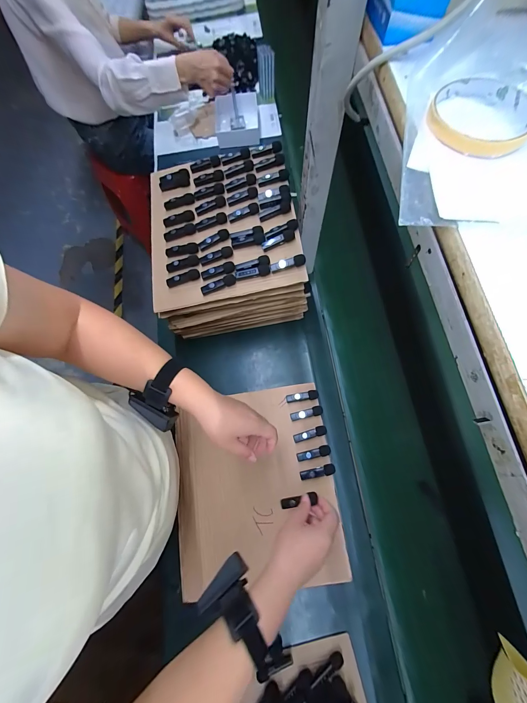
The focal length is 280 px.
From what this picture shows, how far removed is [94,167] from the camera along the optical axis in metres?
1.217

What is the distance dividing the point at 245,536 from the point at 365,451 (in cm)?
39.9

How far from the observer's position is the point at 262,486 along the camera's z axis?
525 mm

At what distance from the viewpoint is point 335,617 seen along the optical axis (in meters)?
0.487

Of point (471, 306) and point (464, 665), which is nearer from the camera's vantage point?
point (471, 306)

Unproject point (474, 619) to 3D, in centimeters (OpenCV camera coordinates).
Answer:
(37.6, 47.5, 46.7)

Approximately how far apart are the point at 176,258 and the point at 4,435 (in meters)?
0.441

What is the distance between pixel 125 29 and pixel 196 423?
53.17 inches

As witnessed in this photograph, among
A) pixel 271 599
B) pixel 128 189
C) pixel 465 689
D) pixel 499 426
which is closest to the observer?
pixel 499 426

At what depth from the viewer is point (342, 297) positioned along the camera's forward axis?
0.711 metres

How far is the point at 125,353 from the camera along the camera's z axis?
37.7 cm

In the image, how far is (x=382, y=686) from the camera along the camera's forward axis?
0.461 metres

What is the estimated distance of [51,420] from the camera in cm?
21.4

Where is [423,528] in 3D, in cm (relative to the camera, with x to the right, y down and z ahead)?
(35.4, 38.7, 58.4)

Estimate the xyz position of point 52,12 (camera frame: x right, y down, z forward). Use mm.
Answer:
(-519, -841, 719)

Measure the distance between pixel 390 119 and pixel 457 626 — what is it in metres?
0.781

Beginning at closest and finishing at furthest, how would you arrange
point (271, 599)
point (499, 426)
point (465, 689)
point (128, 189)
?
point (499, 426) < point (271, 599) < point (465, 689) < point (128, 189)

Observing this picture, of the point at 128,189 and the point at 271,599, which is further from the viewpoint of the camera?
the point at 128,189

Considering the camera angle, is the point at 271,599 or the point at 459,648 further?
the point at 459,648

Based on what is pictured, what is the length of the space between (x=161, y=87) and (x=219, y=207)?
1.494 feet

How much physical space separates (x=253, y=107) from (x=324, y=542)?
1136 mm

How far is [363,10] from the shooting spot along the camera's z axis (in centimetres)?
26.7

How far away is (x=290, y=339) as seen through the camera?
66.7cm
